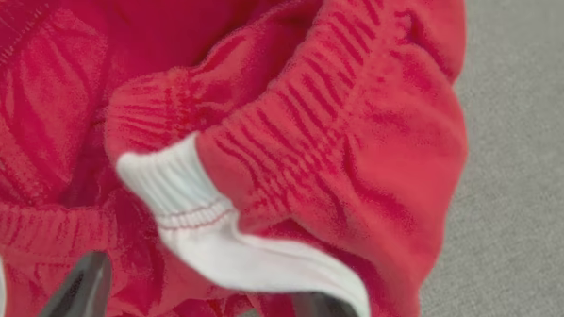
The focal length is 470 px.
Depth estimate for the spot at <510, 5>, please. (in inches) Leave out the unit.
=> 11.7
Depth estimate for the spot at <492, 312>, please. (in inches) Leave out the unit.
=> 8.0
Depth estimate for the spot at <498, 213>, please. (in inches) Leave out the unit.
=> 8.9
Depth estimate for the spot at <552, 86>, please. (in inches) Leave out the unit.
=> 10.7
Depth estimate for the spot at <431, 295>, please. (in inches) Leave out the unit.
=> 7.9
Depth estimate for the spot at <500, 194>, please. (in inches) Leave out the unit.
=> 9.1
